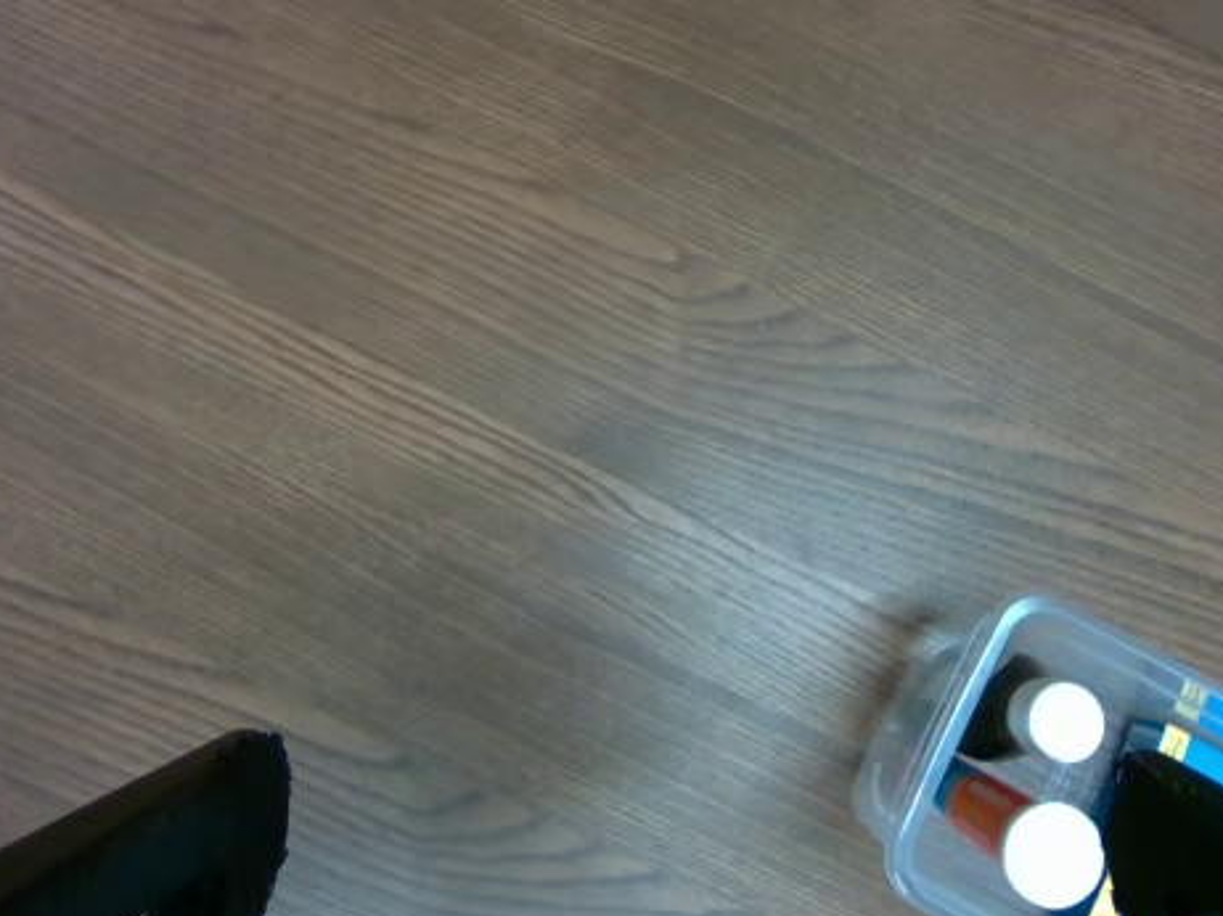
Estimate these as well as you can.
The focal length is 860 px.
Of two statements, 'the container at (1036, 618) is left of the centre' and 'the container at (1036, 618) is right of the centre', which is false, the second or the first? the first
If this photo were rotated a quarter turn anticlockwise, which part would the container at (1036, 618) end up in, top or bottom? top
